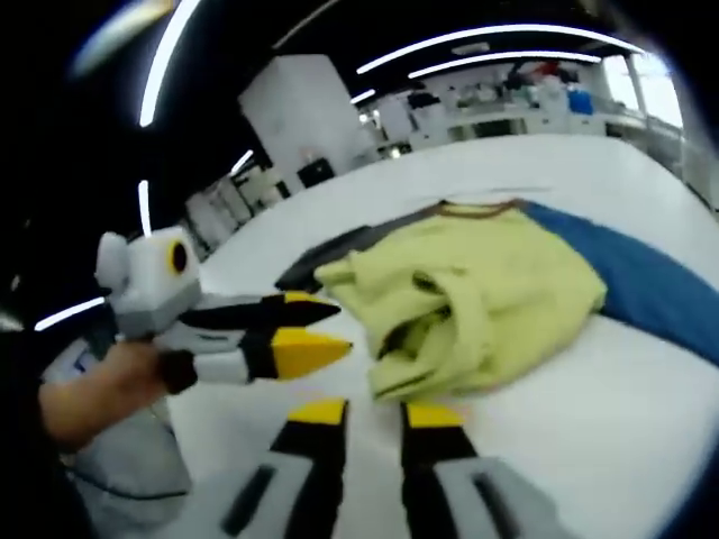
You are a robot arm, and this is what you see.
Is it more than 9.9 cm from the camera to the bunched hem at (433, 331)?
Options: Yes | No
Yes
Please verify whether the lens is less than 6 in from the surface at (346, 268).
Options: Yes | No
No
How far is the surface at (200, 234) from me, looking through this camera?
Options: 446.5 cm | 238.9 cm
446.5 cm
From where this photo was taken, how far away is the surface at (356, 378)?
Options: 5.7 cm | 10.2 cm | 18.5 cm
18.5 cm
